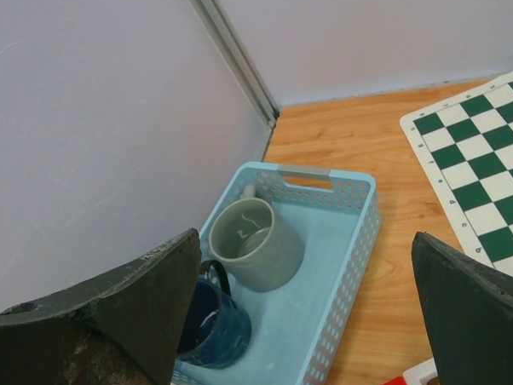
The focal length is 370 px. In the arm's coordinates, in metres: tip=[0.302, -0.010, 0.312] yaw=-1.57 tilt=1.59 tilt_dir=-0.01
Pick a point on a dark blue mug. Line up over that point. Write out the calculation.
Dark blue mug: pixel (216, 324)
Spot straight below the gripper: (397, 377)
Gap right in the picture ≈ -0.181 m
Gap up in the picture ≈ 0.064 m
Picture right, in the arm's axes = (cos(yaw), sin(yaw)) = (cos(-1.57), sin(-1.57)) = (0.001, -1.000)
Picture up, in the arm's axes = (-sin(yaw), cos(yaw)) = (1.000, 0.001)
Move = gap right × picture right + gap up × picture up = -0.181 × (0.001, -1.000) + 0.064 × (1.000, 0.001) = (0.064, 0.181) m
Goal = tip + move = (0.302, -0.010) + (0.064, 0.181) = (0.366, 0.171) m
Distance to move = √(0.064² + 0.181²) = 0.192 m
Lined up before moving (within 0.02 m)? 0.192 ≥ 0.02, so no
